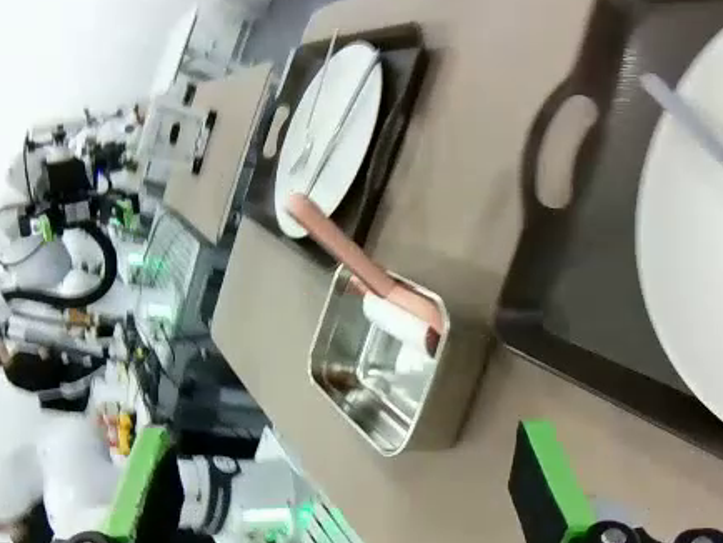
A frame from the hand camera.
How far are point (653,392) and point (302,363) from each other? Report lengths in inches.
18 in
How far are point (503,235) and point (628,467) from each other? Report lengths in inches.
8 in
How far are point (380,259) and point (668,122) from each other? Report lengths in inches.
14 in
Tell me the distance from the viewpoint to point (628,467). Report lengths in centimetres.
32 cm
